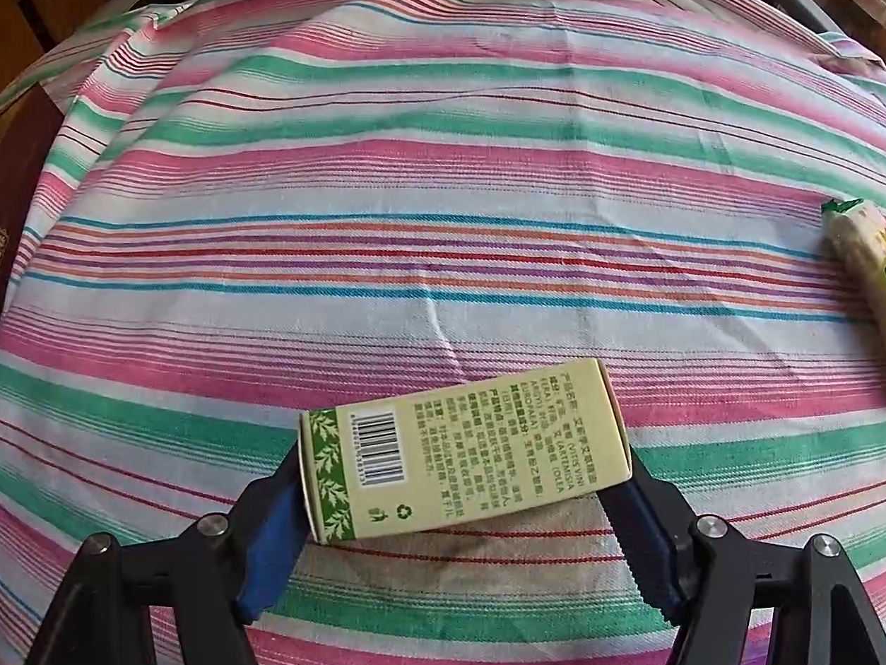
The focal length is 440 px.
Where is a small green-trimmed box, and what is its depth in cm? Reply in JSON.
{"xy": [463, 471], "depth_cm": 8.5}
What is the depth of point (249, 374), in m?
0.12
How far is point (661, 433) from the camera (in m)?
0.11
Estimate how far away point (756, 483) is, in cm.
10.5
